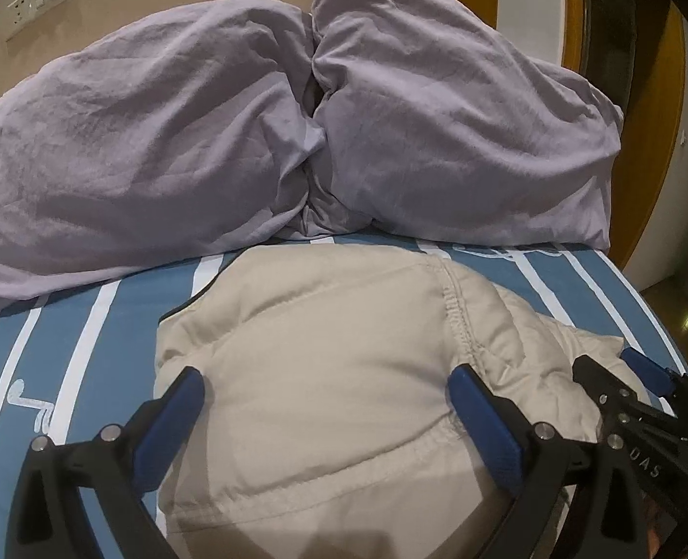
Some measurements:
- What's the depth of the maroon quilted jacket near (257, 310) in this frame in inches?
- maroon quilted jacket not visible
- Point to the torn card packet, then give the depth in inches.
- not in view
- How much distance separates the camera from the beige quilted jacket near (329, 369) in inches?
- 4.2 in
- How far are the spot at (229, 415) and the spot at (230, 300) from each other in inches?
- 2.2 in
